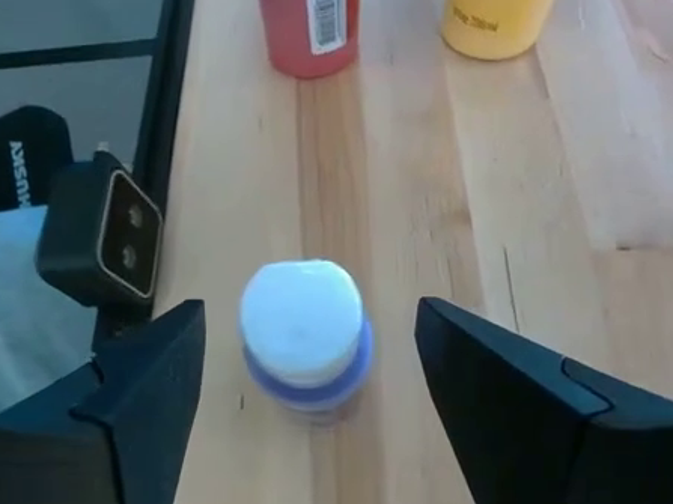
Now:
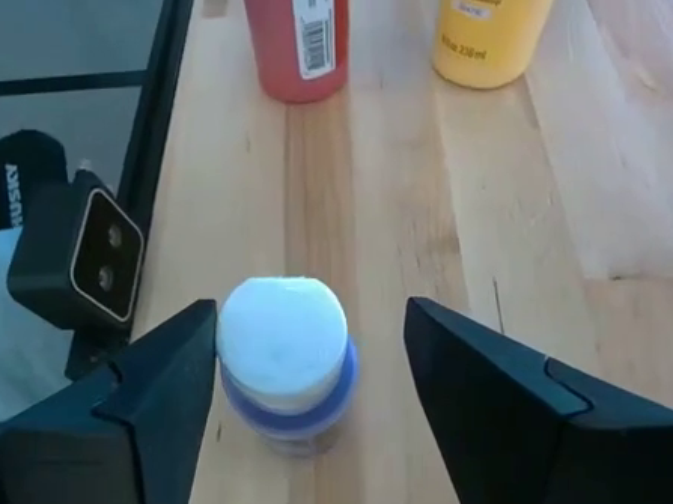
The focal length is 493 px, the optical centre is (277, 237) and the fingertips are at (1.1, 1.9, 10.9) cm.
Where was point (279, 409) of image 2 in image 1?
[298, 383]
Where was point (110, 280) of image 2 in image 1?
[133, 258]
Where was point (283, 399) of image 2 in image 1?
[302, 374]
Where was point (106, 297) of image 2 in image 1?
[129, 274]
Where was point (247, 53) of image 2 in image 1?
[257, 28]
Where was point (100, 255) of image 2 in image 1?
[122, 234]
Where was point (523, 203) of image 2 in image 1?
[533, 175]
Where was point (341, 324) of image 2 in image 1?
[356, 306]
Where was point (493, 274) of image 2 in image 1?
[503, 245]
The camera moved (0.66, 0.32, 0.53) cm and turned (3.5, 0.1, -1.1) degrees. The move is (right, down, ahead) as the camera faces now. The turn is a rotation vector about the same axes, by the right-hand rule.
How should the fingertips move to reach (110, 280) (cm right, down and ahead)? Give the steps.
Match in image 1: (133, 258)
Lens distortion: small
With the camera's turn undone = (133, 258) rotated by (-3.5, -0.1, 1.1) degrees = (131, 286)
Shift in x = 131 - 110 = 21 px
Pixels from centre = 131 - 277 = -146 px
Depth = (focal length * move right - pixels from centre * move ahead) / shift = (493 * 0.66 - (-146) * 0.53) / 21 = (325.38 - (-77.38)) / 21 = 402.76 / 21 = 19.2 cm
Right of the camera = (x - centre x) * depth / focal length = (110 - 277) * 19.2 / 493 = -6.5 cm
Down from the camera = (y - centre y) * depth / focal length = (280 - 237) * 19.2 / 493 = 1.7 cm
From the fingertips = (right, down, depth) - fingertips = (-6.5, 1.7, 19.2) - (1.1, 1.9, 10.9) = (-7.6, -0.2, 8.3) cm
Would the fingertips close on that exact spot? no
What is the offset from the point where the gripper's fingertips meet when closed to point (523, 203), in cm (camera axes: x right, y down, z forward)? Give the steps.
Match in image 1: (533, 175)
Lens distortion: small
With the camera's turn undone = (533, 175) rotated by (-3.5, -0.1, 1.1) degrees = (531, 210)
Shift in x = 531 - 523 = 8 px, too small to triangulate
Depth ≈ 21.6 cm
Right of the camera = (x - centre x) * depth / focal length = (523 - 277) * 21.6 / 493 = 10.8 cm
Down from the camera = (y - centre y) * depth / focal length = (203 - 237) * 21.6 / 493 = -1.5 cm
From the fingertips = (right, down, depth) - fingertips = (10.8, -1.5, 21.6) - (1.1, 1.9, 10.9) = (9.7, -3.4, 10.7) cm
Would the fingertips close on that exact spot? no
